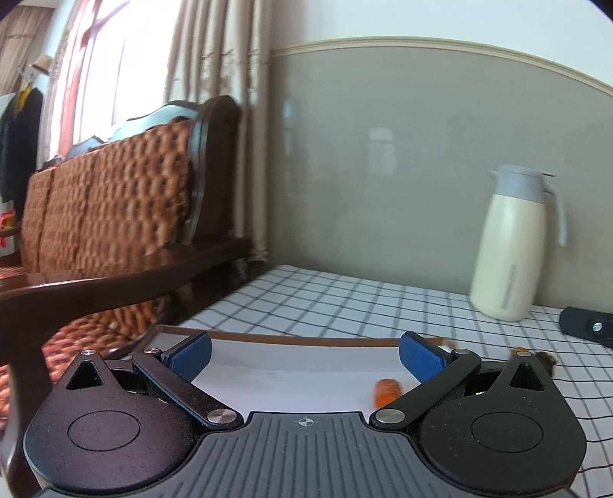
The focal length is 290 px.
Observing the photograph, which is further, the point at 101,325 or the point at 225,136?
the point at 101,325

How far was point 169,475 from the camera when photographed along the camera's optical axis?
0.039m

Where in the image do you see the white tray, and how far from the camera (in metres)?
(291,374), 0.292 metres

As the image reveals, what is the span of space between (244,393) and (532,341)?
1.422ft

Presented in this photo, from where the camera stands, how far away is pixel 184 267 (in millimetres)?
455

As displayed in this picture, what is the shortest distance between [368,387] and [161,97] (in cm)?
93.3

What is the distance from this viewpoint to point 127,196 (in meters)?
0.595

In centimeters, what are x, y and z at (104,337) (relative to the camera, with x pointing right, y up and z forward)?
(-49.8, -18.0, 56.3)

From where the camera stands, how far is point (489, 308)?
1.394 ft

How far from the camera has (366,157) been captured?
57.9 cm

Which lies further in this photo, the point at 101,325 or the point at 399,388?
the point at 101,325

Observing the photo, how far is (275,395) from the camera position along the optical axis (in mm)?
261

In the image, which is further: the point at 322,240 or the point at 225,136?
the point at 322,240

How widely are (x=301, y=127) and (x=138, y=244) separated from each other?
1.507 ft

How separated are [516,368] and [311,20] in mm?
826

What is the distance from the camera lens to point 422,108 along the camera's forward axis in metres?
0.504

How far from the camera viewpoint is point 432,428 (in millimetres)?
53

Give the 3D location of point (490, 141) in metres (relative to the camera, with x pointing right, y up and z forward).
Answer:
(0.380, 0.256, 0.464)
